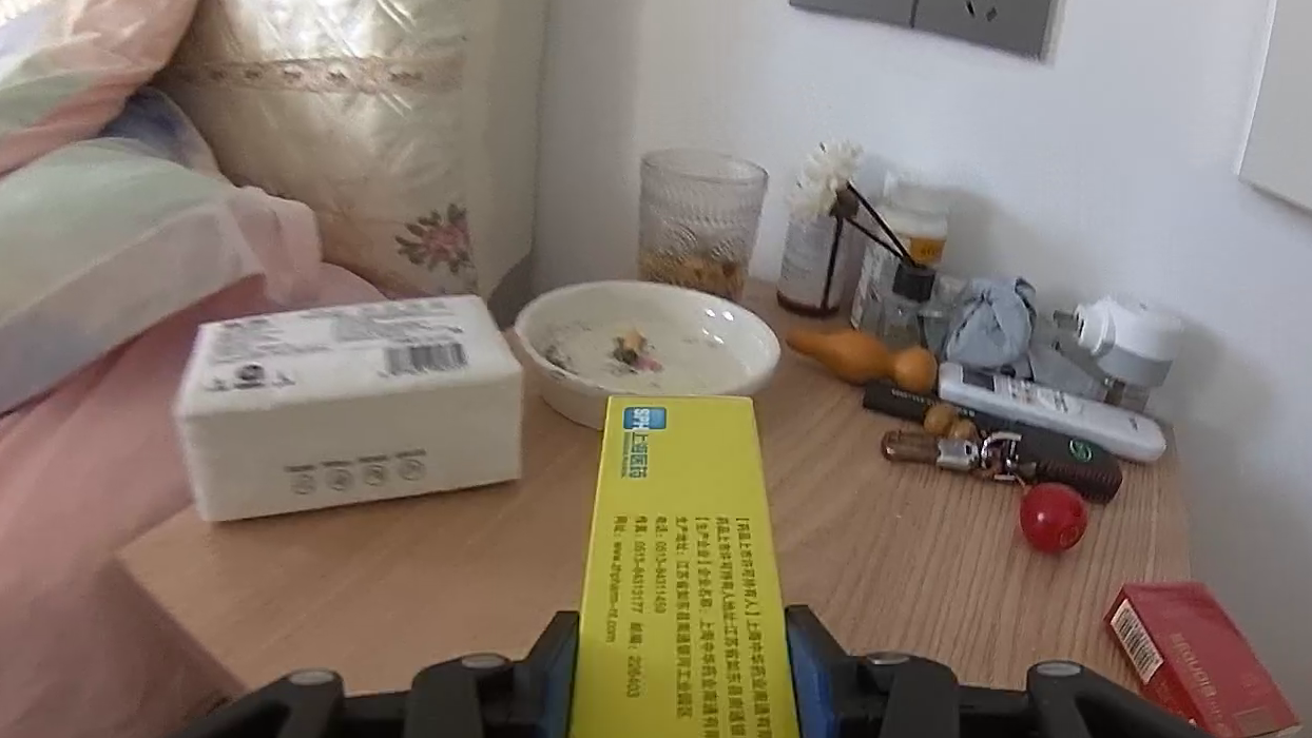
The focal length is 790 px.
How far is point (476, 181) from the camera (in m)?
0.538
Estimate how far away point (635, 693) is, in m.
0.113
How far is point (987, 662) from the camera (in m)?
0.266
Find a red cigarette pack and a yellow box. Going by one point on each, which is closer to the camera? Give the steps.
Red cigarette pack: at (1194, 664), depth: about 24.0 cm
Yellow box: at (667, 522), depth: about 13.6 cm
Comparison: 13.6 < 24.0
Answer: yellow box
